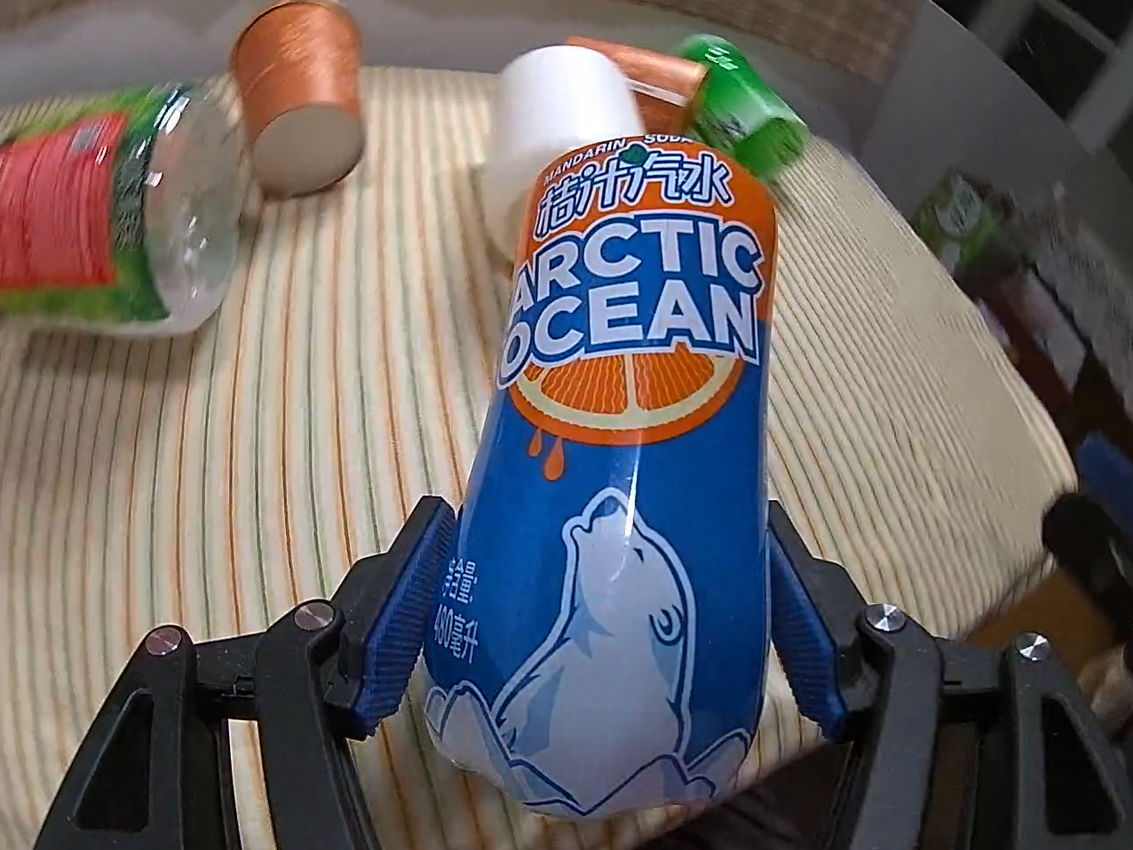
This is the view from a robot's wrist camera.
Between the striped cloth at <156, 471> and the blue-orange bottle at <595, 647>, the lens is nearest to the blue-orange bottle.
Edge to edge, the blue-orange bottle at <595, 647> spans 5.0 cm.
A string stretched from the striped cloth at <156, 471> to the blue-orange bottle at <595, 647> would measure 14.9 cm.
